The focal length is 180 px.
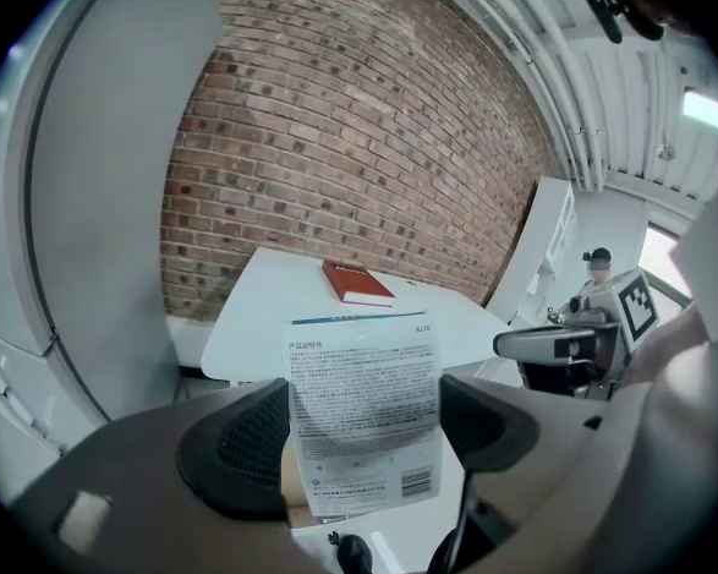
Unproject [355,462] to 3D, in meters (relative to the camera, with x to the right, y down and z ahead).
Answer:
(-0.002, 0.092, 0.076)

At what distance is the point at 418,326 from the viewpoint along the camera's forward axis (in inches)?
3.53

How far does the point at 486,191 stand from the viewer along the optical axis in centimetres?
96.6

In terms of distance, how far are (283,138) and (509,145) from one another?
4.639 feet

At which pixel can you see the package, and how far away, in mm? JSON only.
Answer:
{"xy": [362, 413], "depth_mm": 80}

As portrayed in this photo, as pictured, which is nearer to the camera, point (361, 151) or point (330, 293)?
point (330, 293)

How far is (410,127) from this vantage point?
0.664 m

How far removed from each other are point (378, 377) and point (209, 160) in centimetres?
82.9

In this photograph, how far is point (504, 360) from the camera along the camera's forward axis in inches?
30.77

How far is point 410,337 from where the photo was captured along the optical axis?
0.088 m

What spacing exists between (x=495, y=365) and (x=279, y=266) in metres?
1.132

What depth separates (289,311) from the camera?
37.2 centimetres

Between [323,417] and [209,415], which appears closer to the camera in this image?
[209,415]

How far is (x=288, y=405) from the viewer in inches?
3.08

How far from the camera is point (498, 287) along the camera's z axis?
1366 mm

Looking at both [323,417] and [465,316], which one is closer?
[323,417]

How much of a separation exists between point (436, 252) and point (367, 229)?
0.465 meters

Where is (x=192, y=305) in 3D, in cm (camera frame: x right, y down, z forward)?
(-73.8, 8.0, 66.3)
